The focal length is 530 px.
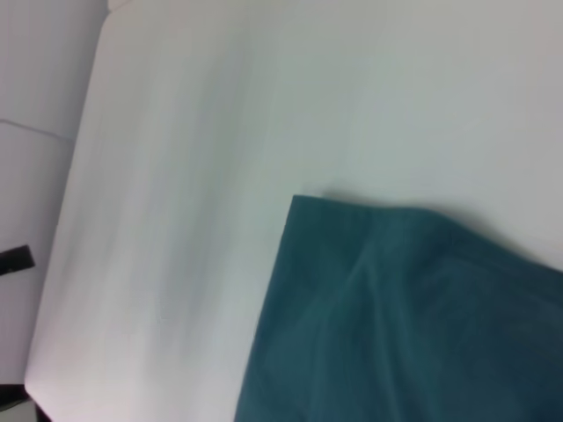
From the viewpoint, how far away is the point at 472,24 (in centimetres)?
32.1

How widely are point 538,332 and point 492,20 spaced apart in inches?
6.98

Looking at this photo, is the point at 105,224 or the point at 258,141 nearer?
the point at 258,141

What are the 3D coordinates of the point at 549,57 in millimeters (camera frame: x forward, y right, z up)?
(280, 137, 82)

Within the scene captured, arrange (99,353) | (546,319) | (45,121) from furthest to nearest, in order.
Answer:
(45,121) → (99,353) → (546,319)

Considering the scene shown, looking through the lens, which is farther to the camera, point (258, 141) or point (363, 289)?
point (258, 141)

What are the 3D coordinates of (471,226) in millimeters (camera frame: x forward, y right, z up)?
(295, 102, -7)

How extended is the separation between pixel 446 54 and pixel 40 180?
0.869 meters

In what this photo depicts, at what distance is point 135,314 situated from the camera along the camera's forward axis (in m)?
0.570

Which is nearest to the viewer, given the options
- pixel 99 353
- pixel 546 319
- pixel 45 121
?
pixel 546 319

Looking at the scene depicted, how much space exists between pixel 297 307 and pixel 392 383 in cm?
9.5

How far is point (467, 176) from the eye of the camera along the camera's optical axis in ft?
0.995

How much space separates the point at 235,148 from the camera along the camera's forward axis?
0.495 meters

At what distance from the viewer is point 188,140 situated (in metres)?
0.568

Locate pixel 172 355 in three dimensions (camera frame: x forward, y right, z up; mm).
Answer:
(496, -105, -131)

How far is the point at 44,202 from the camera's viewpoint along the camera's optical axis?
39.74 inches

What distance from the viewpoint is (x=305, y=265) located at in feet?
1.257

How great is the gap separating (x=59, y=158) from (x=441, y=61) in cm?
85.4

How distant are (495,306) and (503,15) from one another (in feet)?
0.539

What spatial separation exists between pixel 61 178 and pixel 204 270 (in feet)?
2.133

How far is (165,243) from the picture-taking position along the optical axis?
0.553 meters

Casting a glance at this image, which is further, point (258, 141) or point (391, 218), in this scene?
point (258, 141)

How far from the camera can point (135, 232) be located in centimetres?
62.3
